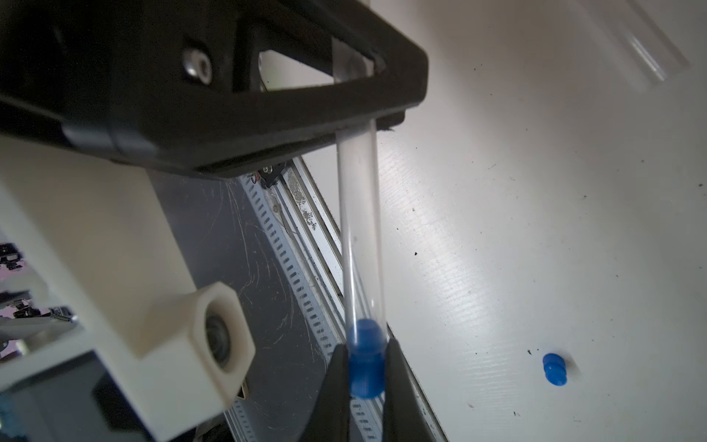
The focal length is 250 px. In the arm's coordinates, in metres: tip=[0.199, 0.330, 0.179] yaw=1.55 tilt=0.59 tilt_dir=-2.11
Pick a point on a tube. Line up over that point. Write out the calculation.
Tube: at (357, 277)
Spot straight below the gripper: (448, 243)
Gap right in the image ≈ -0.001 m
Gap up in the image ≈ 0.031 m, ignoring height (the point only appears below the landing spot because of the viewpoint)
Image right, in the arm's axes = (cos(yaw), sin(yaw)) = (cos(1.55), sin(1.55)) = (0.021, 1.000)
Image up, in the arm's axes = (-sin(yaw), cos(yaw)) = (-1.000, 0.021)
Move = gap right × image right + gap up × image up = -0.001 × (0.021, 1.000) + 0.031 × (-1.000, 0.021) = (-0.031, 0.000) m
Target = tip + move = (0.199, 0.330) + (-0.031, 0.000) = (0.168, 0.330) m
Distance to move = √((-0.031)² + 0.000²) = 0.031 m
Lined up before the move (within 0.02 m)? 0.031 ≥ 0.02, so no
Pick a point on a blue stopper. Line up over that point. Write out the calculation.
Blue stopper: at (553, 362)
Spot straight below the gripper: (448, 243)
Gap right in the image ≈ 0.090 m
Gap up in the image ≈ -0.082 m
Image right, in the arm's axes = (cos(yaw), sin(yaw)) = (cos(1.55), sin(1.55)) = (0.021, 1.000)
Image up, in the arm's axes = (-sin(yaw), cos(yaw)) = (-1.000, 0.021)
Move = gap right × image right + gap up × image up = 0.090 × (0.021, 1.000) + (-0.082) × (-1.000, 0.021) = (0.084, 0.088) m
Target = tip + move = (0.199, 0.330) + (0.084, 0.088) = (0.283, 0.418) m
Distance to move = √(0.084² + 0.088²) = 0.122 m
Lined up before the move (within 0.02 m)? 0.122 ≥ 0.02, so no
